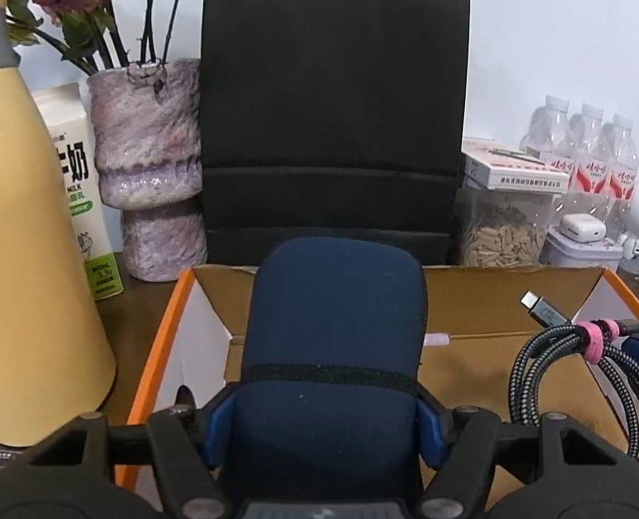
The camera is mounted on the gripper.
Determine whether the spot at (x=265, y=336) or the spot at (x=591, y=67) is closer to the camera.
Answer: the spot at (x=265, y=336)
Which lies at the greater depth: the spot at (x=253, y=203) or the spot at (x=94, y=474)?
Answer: the spot at (x=253, y=203)
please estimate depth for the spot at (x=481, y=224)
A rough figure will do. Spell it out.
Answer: forty centimetres
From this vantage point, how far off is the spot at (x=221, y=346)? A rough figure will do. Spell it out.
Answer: twenty-eight centimetres
